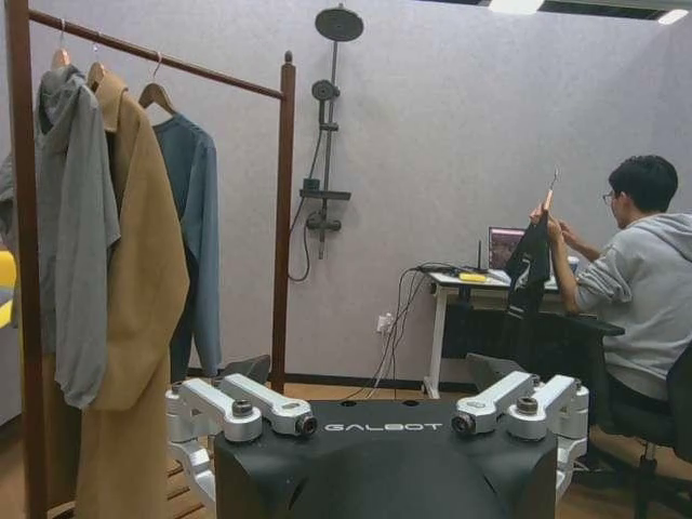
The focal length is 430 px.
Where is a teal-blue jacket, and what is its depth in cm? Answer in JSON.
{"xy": [196, 231], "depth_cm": 107.3}
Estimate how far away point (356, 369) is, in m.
2.545
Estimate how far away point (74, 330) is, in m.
0.849
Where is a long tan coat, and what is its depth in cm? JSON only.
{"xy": [135, 281], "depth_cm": 91.6}
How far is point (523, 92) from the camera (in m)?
2.367
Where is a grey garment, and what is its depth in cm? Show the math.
Position in the image: (76, 227)
Opposite edges: (73, 66), (84, 406)
Size in pixels = √((84 − 73)² + (406 − 66)²) = 340 px
Physical size ≈ 70.8 cm
Depth = focal length × physical size / size in pixels = 430 × 70.8 / 340 = 89.5 cm
